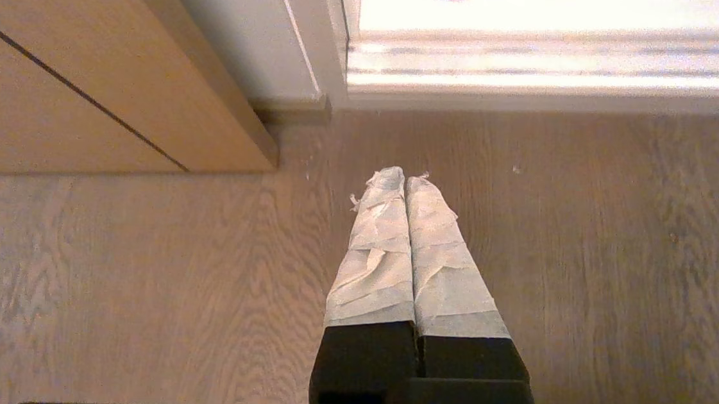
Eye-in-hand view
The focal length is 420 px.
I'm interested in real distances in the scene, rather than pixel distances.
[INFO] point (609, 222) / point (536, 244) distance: 0.13 m
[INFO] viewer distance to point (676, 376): 0.62 m
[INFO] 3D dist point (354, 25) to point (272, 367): 0.60 m
